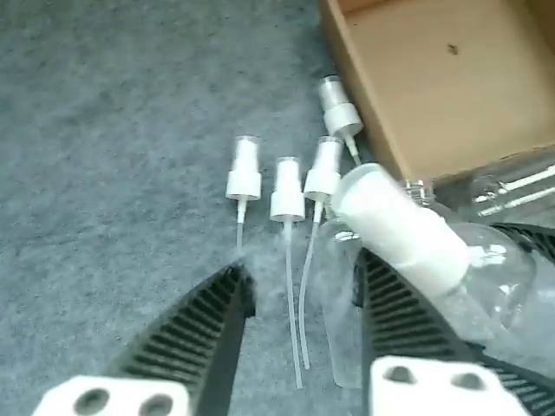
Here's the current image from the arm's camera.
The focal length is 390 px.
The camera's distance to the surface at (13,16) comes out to 31.4 cm.
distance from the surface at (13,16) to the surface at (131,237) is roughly 21.2 cm
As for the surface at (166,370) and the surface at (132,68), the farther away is the surface at (132,68).
